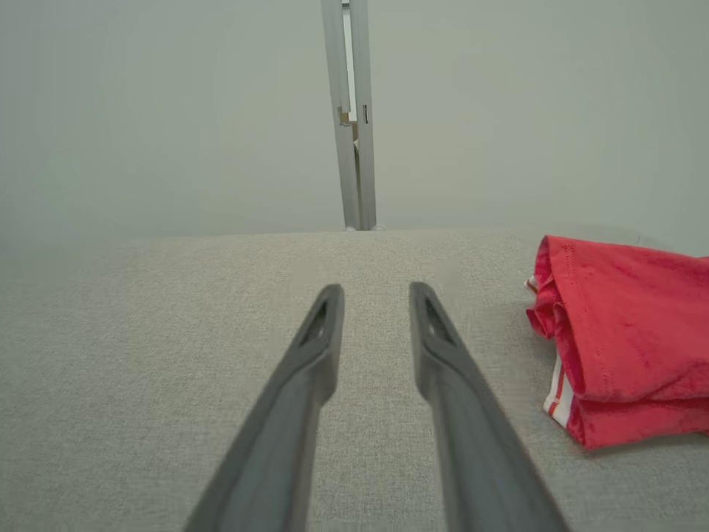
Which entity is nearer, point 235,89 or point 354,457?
point 354,457

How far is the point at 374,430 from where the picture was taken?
255 mm

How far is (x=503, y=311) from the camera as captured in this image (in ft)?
1.14

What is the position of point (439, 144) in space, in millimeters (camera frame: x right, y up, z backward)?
(176, 251, -750)

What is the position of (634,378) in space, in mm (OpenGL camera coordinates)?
(173, -70, -217)

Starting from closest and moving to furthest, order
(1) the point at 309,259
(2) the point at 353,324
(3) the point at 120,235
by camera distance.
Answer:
(2) the point at 353,324, (1) the point at 309,259, (3) the point at 120,235

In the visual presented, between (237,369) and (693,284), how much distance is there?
14.15 inches

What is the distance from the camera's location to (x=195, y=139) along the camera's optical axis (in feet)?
2.58

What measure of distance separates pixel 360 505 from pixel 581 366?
168 millimetres

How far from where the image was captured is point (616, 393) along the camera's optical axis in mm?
217

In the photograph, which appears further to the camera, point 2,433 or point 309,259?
point 309,259

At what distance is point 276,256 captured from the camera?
0.47m

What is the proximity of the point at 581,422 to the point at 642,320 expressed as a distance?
0.266 ft

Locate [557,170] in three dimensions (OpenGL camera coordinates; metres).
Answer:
(0.423, 0.199, -0.743)

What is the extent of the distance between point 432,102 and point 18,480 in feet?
2.52

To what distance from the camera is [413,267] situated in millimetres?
428

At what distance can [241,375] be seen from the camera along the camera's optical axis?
303 mm

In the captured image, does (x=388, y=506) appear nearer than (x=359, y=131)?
Yes

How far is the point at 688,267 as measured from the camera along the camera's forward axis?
0.26m

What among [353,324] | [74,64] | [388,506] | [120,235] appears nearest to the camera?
[388,506]

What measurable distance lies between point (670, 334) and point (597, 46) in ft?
2.08

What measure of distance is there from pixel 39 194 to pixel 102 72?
1.230 ft

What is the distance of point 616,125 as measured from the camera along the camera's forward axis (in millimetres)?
686
